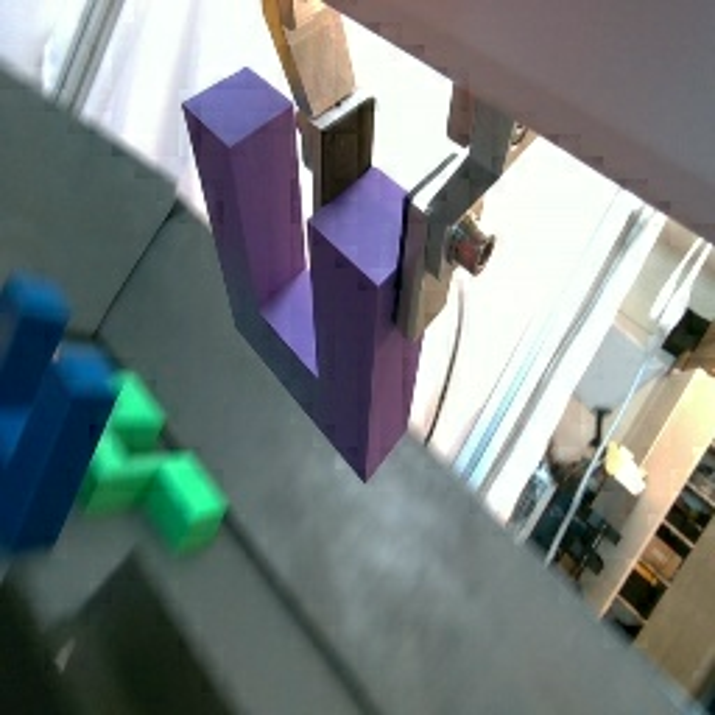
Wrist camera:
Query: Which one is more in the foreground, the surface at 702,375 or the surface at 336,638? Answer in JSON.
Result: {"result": "surface at 336,638"}
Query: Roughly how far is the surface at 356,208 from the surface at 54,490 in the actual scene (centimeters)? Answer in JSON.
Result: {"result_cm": 25.6}
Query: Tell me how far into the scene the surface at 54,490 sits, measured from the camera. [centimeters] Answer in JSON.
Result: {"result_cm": 27.6}
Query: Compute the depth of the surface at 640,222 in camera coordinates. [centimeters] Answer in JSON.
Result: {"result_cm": 48.3}
